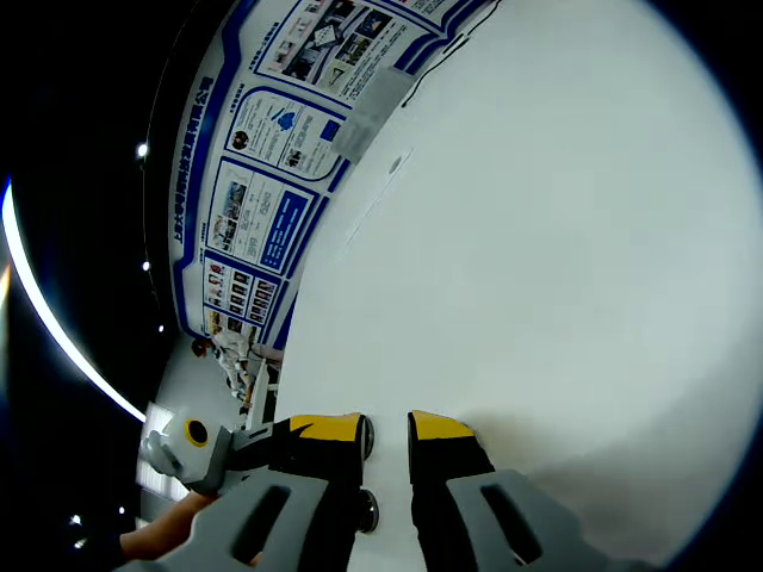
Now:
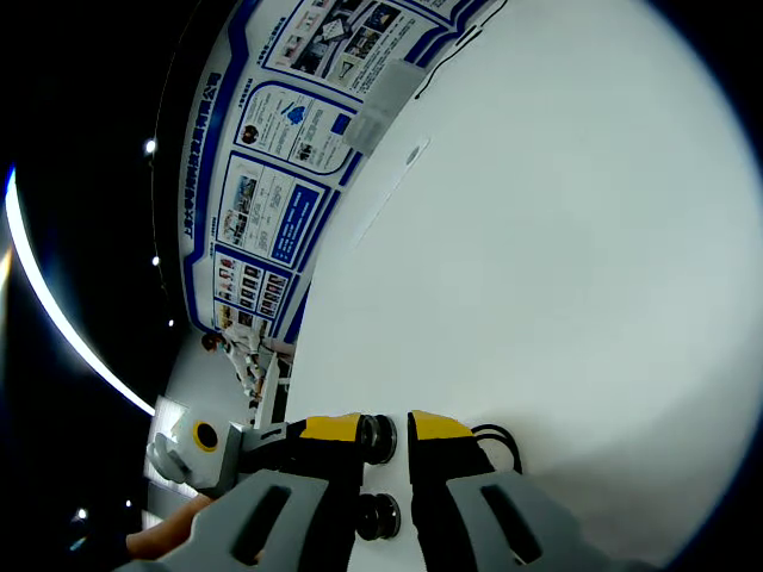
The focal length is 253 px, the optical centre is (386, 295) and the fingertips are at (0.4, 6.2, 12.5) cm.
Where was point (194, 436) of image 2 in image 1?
[186, 432]
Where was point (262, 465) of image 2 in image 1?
[256, 464]
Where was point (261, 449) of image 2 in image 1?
[253, 448]
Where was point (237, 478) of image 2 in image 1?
[226, 474]
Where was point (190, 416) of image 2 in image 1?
[181, 416]
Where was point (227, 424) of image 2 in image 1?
[217, 424]
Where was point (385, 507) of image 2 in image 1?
[365, 502]
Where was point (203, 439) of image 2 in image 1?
[194, 434]
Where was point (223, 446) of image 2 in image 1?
[213, 442]
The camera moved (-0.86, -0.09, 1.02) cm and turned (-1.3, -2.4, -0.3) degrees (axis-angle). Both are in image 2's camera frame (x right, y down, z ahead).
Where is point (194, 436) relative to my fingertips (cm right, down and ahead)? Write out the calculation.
In image 1: (186, 432)
Lens distortion: too large to triangulate
Depth ≈ 13.8 cm
Right of the camera ≈ -15.8 cm
Down from the camera ≈ 11.7 cm
Offset = (right, down, depth) - fingertips = (-15.8, 11.7, 13.8) - (0.4, 6.2, 12.5) = (-16.2, 5.5, 1.3) cm
If I closed now, would that point be between the fingertips? no
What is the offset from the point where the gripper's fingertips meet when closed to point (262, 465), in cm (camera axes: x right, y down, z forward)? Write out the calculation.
In image 1: (256, 464)
Lens distortion: too large to triangulate
Depth ≈ 18.0 cm
Right of the camera ≈ -11.9 cm
Down from the camera ≈ 16.3 cm
Offset = (right, down, depth) - fingertips = (-11.9, 16.3, 18.0) - (0.4, 6.2, 12.5) = (-12.3, 10.1, 5.5) cm
If I closed now, would that point be between the fingertips? no
